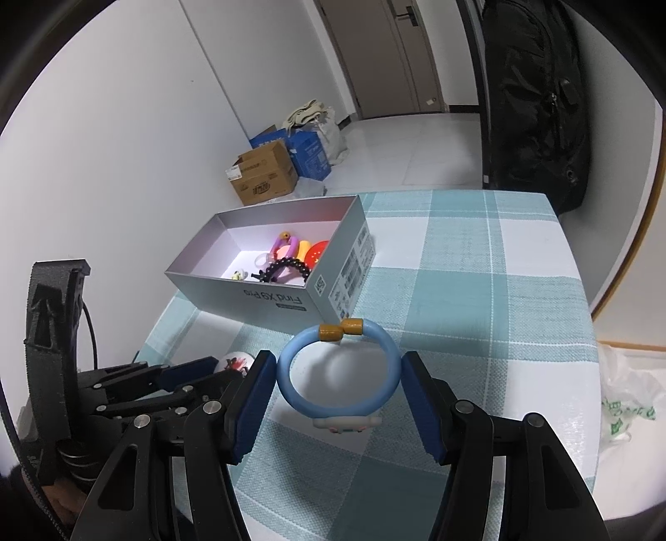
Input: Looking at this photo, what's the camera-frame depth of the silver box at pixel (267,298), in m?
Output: Approx. 0.16 metres.
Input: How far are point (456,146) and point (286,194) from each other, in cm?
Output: Approx. 104 centimetres.
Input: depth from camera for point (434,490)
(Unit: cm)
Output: Approx. 10 centimetres.
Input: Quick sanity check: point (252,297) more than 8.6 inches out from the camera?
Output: No.
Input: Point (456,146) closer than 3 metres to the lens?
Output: Yes.
